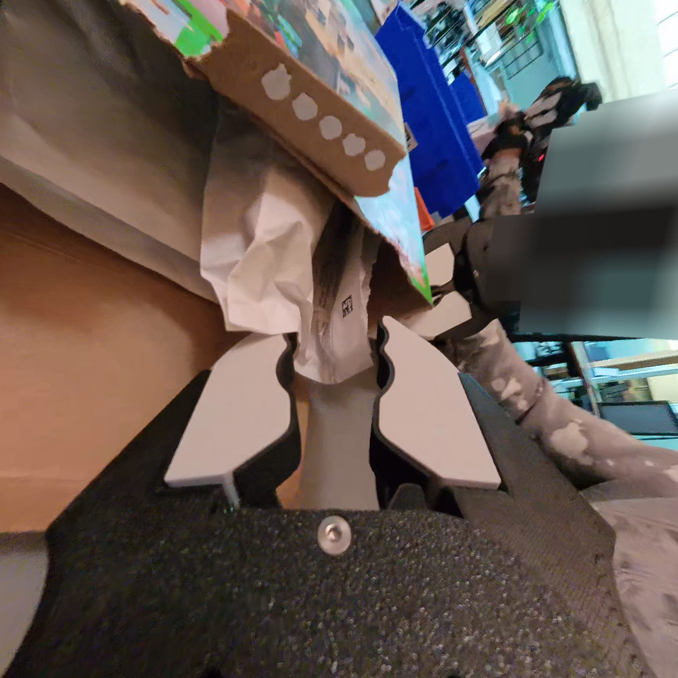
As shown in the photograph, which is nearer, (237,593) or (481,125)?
(237,593)

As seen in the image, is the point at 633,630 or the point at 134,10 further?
the point at 633,630

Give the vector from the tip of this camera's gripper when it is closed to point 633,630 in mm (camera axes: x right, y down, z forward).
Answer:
(213, 218, 61)

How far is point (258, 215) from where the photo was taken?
0.338ft

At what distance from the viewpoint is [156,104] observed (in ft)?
0.374

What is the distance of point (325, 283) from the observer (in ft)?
0.493

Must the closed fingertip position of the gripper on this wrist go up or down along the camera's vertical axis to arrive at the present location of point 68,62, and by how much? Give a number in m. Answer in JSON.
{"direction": "up", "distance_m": 0.079}

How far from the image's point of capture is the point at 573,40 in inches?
164.64

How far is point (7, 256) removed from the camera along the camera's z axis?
11.2 centimetres

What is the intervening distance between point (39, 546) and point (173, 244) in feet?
0.403

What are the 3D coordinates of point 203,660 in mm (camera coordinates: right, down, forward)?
(-17, 42, 37)

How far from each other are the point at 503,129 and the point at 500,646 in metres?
0.991

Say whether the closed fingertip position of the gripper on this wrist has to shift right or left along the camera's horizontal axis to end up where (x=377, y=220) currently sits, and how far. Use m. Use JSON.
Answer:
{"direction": "right", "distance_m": 0.019}

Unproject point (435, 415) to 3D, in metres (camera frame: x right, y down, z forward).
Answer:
(0.026, 0.021, 0.078)

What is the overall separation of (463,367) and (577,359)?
3.885 metres

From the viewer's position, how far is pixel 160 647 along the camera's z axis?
0.038 m

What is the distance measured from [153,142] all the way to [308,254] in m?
0.075

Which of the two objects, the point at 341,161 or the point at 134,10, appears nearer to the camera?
the point at 134,10

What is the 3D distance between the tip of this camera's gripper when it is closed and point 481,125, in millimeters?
929

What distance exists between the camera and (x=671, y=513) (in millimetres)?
275

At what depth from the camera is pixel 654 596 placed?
21.9 centimetres

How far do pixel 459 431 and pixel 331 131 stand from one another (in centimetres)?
10.5

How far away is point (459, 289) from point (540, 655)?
22.9cm

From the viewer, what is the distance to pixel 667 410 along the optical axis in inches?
62.38

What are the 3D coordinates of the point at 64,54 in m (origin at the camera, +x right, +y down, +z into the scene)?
(-0.087, -0.090, 0.090)

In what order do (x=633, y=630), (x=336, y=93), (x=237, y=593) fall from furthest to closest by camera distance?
(x=633, y=630)
(x=336, y=93)
(x=237, y=593)

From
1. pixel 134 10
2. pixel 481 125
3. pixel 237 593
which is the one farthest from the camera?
pixel 481 125
